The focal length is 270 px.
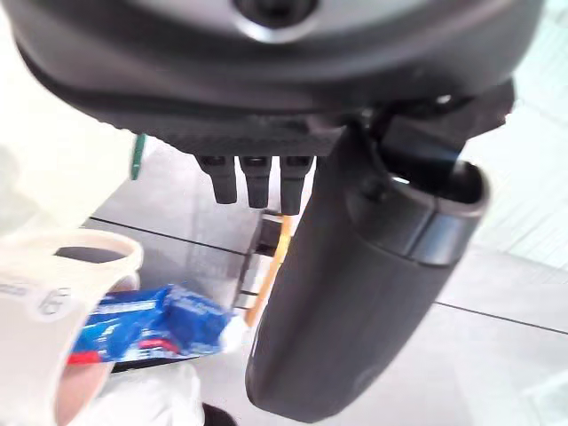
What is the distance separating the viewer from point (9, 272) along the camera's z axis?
124 millimetres

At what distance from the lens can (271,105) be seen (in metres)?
0.052

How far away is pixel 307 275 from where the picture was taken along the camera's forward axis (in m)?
0.065

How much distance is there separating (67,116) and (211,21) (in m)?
0.238

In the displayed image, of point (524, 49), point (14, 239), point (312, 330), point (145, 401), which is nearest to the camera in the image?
point (524, 49)

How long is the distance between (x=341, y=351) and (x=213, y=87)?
0.214ft

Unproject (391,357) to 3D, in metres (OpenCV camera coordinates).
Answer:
(0.026, 0.033, 0.067)

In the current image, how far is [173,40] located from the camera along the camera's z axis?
44 mm

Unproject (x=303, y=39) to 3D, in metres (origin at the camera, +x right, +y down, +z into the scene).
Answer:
(0.003, -0.029, 0.042)

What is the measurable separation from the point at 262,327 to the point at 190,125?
63mm

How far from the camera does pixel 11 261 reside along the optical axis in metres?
0.133

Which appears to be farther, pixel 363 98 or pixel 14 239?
pixel 14 239

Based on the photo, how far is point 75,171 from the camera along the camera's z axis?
0.784 feet

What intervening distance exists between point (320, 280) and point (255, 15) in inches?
2.01

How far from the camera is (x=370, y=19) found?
39 mm

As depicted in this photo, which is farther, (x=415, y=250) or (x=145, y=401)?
(x=145, y=401)

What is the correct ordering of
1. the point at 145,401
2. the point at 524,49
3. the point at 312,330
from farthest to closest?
the point at 145,401
the point at 312,330
the point at 524,49

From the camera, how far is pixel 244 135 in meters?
0.066

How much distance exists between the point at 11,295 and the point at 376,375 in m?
0.153

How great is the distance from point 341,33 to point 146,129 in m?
0.047

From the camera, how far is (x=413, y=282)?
2.14 inches

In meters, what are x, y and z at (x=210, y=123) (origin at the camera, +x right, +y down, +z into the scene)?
(-0.017, -0.023, 0.061)
